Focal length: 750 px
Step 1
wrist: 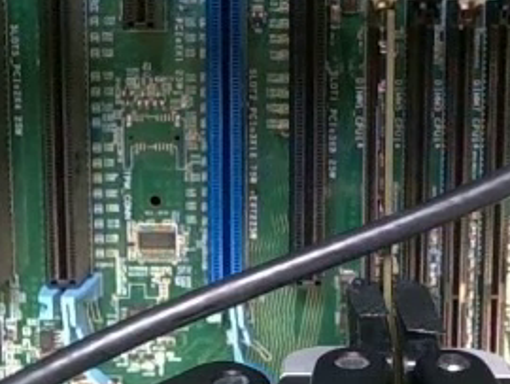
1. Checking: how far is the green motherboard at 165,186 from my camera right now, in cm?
19.8 cm
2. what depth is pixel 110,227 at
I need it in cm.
20.1 cm
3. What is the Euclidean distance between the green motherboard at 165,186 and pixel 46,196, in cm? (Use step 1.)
3.0 cm
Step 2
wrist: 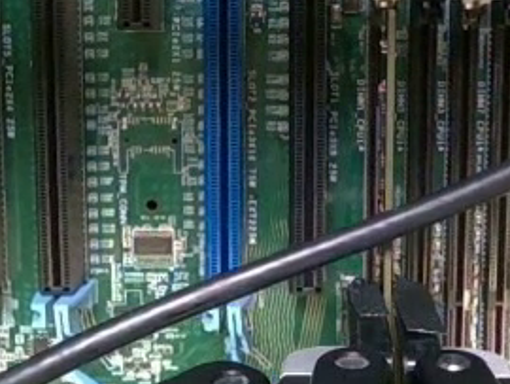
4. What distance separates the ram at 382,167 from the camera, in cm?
18.6 cm
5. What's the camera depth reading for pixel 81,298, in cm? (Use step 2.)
19.3 cm
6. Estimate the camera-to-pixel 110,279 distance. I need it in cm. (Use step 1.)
20.4 cm
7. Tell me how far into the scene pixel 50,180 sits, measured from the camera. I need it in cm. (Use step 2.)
18.8 cm
